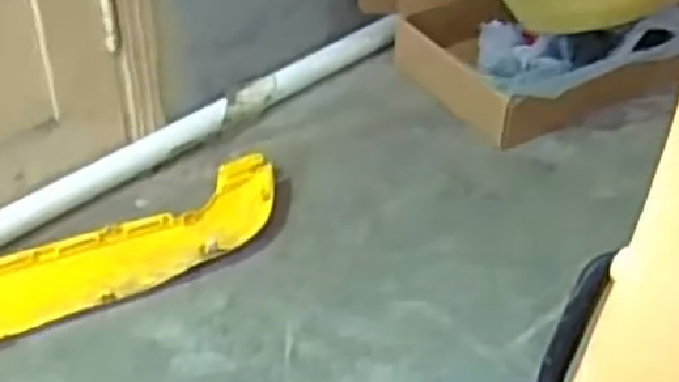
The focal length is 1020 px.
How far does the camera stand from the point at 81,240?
1.174m

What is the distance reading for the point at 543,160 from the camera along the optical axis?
137.5 cm

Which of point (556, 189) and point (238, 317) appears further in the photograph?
point (556, 189)

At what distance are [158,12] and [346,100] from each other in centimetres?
28.9

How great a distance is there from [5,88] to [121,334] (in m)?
0.309

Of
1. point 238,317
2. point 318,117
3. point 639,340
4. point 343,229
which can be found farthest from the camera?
point 318,117

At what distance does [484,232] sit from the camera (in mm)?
1221

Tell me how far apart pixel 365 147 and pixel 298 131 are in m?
0.092

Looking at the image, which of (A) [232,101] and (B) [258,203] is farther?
(A) [232,101]

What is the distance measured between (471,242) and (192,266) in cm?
32.9

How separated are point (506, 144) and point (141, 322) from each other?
56.9 cm

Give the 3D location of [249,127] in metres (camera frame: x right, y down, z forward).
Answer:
(-0.121, -0.085, 1.364)

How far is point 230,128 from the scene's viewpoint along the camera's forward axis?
4.454 feet

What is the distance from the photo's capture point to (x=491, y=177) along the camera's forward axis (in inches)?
50.89

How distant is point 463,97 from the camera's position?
1395mm

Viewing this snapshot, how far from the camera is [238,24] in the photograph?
135.6 centimetres

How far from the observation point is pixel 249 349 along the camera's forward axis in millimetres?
1081

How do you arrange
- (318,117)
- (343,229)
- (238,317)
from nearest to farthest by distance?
(238,317), (343,229), (318,117)

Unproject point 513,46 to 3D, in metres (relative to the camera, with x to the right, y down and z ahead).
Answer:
(0.244, -0.202, 1.436)

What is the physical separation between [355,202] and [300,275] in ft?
0.468

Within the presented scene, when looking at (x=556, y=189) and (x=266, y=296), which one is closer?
(x=266, y=296)

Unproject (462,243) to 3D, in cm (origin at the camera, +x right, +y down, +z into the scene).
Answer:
(14.6, 6.3, 120.7)

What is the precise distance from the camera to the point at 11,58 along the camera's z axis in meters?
1.141
